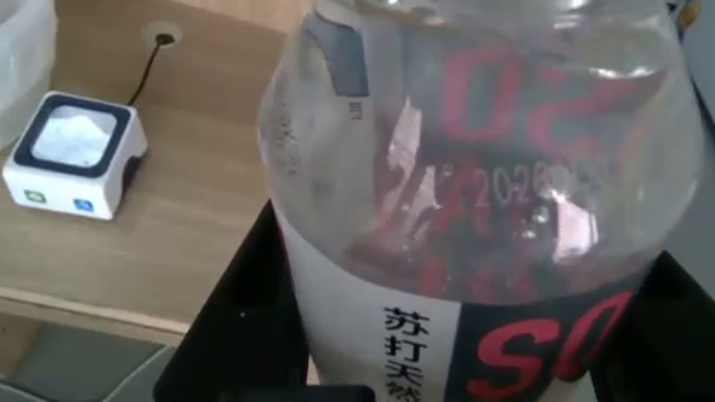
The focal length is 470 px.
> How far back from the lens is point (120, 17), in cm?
Point (120, 17) sits about 69.3 cm away.
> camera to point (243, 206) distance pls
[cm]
Looks like 57.1 cm.
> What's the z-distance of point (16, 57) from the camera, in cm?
53.4 cm or so.
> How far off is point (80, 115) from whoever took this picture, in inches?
Maybe 20.7 in.
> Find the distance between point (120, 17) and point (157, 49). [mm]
It's about 83 mm.
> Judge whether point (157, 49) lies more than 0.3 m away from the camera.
Yes
